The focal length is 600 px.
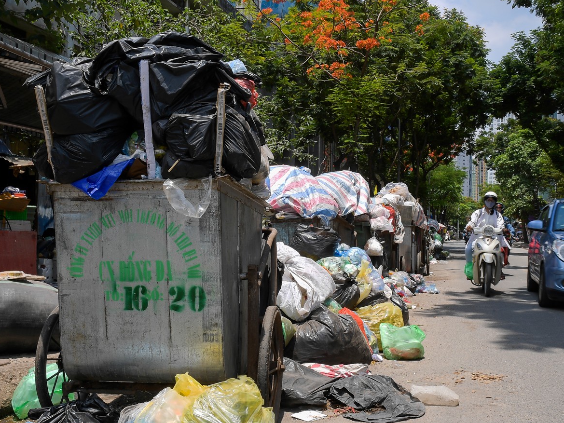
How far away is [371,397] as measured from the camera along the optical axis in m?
4.40

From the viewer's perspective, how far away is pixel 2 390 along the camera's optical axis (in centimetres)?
444

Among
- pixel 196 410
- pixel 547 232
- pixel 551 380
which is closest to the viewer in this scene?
pixel 196 410

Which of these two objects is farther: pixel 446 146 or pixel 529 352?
pixel 446 146

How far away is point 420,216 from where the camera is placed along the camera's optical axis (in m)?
15.4

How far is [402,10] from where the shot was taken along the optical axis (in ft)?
55.4

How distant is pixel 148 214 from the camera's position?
3412 millimetres

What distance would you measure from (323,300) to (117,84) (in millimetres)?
3551

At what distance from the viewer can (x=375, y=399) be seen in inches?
172

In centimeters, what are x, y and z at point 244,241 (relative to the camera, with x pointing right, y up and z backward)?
(-24, -20, -396)

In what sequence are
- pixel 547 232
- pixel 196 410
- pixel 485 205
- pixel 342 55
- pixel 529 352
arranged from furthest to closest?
pixel 342 55
pixel 485 205
pixel 547 232
pixel 529 352
pixel 196 410

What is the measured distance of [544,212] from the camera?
1035cm

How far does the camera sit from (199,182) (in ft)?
11.0

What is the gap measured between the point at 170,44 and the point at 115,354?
185 cm

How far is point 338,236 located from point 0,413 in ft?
20.6

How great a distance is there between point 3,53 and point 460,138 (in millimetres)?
22371

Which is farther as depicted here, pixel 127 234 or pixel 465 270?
pixel 465 270

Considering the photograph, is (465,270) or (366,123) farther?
(366,123)

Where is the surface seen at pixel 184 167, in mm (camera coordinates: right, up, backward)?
(-532, 240, -3290)

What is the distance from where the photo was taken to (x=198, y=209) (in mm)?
3327

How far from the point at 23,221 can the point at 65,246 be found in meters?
5.99

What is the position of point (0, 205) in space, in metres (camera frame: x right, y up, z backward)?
(-3.98, 0.08, -8.60)

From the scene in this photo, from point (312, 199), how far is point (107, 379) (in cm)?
604
